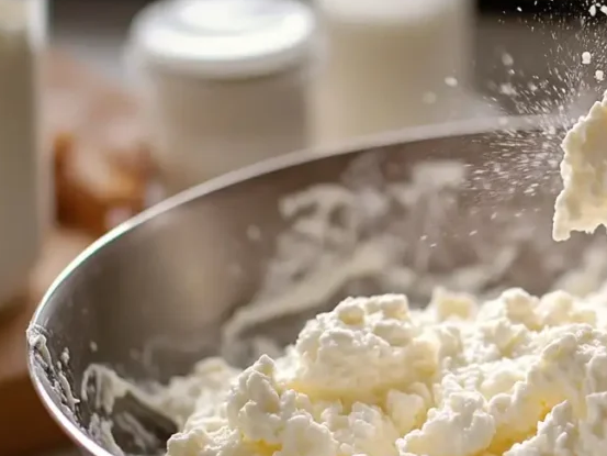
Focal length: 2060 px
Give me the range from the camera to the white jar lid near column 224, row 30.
It's about 71.3 cm away.
